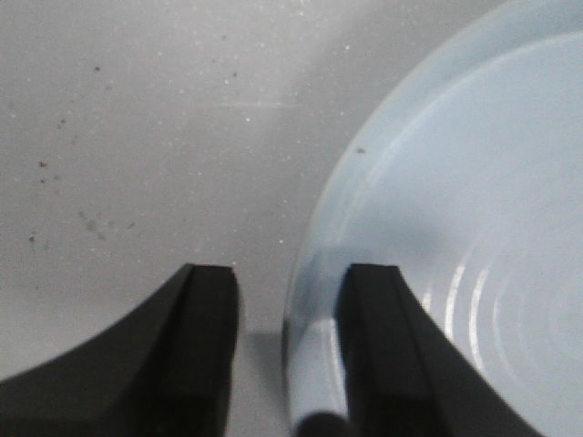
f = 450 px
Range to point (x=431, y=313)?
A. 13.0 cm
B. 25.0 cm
A.
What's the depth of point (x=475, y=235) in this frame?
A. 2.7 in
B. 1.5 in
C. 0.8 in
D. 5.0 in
D.
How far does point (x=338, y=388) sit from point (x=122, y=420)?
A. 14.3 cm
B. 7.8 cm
B.
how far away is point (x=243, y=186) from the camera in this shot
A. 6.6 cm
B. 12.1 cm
B.
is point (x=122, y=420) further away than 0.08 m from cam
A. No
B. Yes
A.
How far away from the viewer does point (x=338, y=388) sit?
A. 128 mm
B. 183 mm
A.
